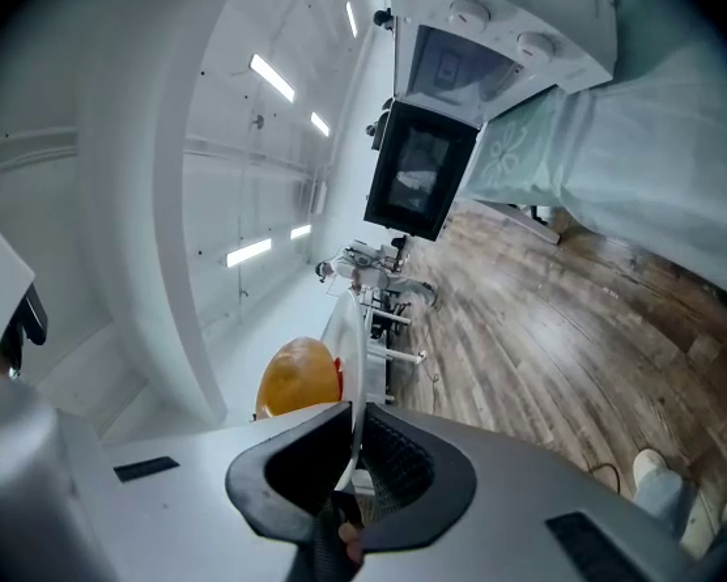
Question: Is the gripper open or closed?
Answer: The gripper is nearly closed.

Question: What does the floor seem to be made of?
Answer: Wood or wood-look planks

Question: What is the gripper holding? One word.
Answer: Plate

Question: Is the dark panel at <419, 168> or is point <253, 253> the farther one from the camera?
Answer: Point <253, 253>.

